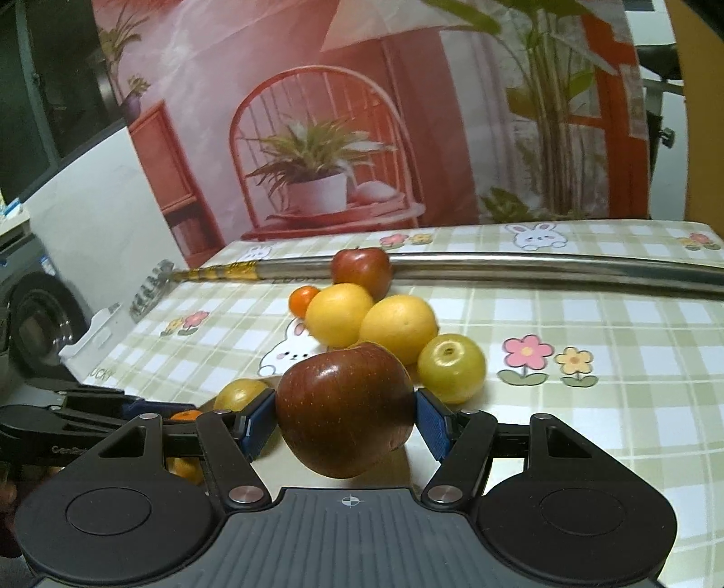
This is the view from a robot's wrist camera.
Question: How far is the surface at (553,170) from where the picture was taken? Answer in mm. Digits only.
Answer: 510

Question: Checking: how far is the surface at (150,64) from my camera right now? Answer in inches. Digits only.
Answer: 22.7

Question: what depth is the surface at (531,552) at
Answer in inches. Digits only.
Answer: 1.4

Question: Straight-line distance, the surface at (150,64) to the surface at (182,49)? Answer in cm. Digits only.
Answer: 11.9

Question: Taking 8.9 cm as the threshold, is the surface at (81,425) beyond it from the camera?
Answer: yes

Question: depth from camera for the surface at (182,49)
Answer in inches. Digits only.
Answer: 21.4

